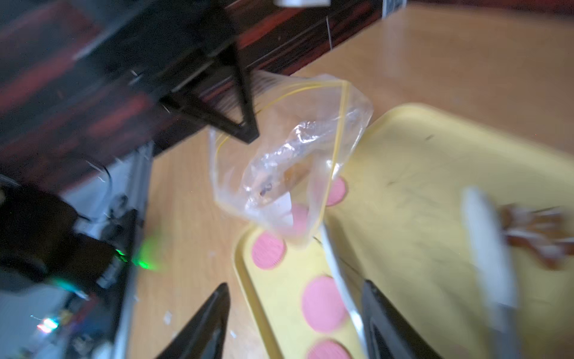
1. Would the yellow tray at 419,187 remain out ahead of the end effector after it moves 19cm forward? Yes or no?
No.
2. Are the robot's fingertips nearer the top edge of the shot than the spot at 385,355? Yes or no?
Yes.
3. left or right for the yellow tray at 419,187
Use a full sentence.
Compared with the jaws, the yellow tray at 419,187 is off to the right.
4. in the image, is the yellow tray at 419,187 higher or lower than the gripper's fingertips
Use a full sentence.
The yellow tray at 419,187 is higher in the image.
